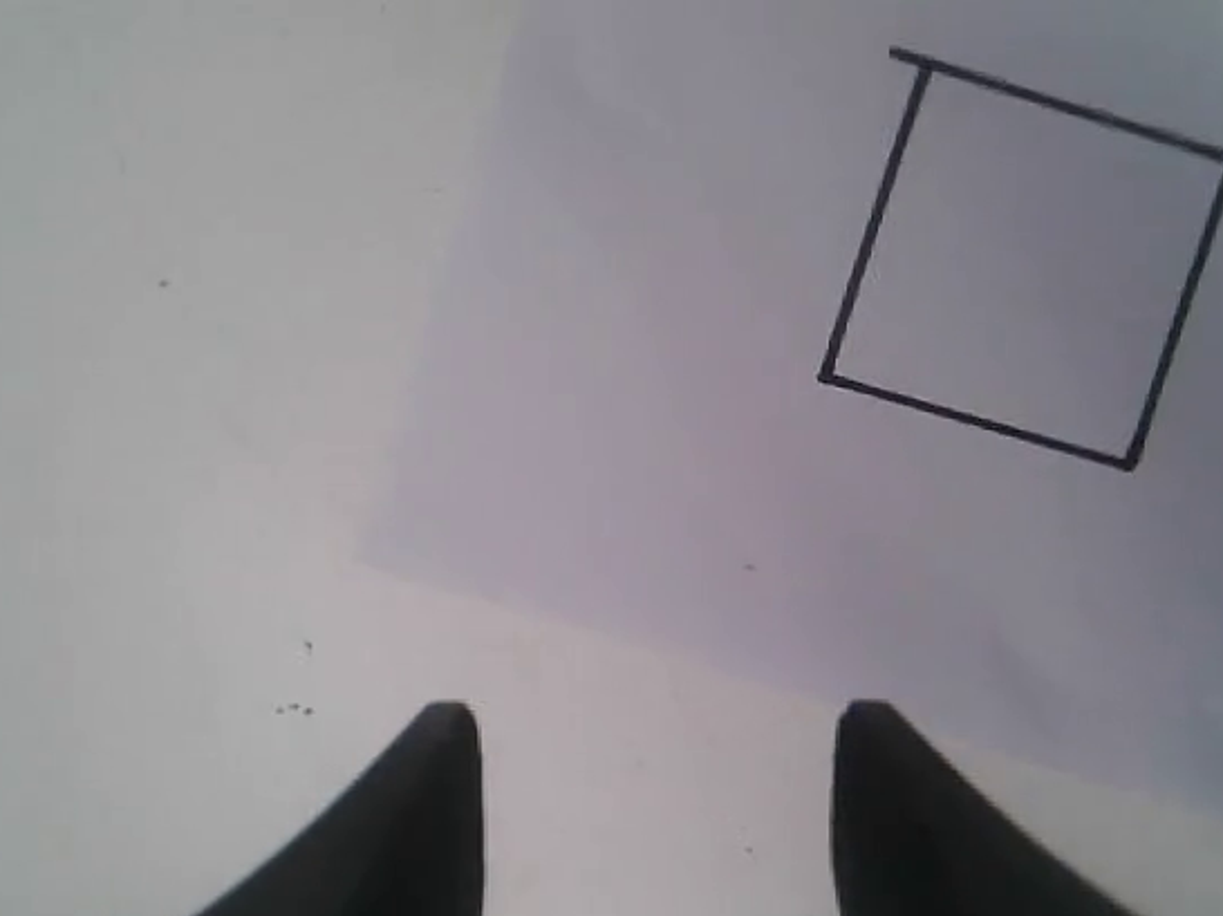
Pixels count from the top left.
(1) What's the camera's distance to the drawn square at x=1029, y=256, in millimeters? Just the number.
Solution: 273
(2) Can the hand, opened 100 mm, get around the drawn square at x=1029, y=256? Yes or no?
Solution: Yes.
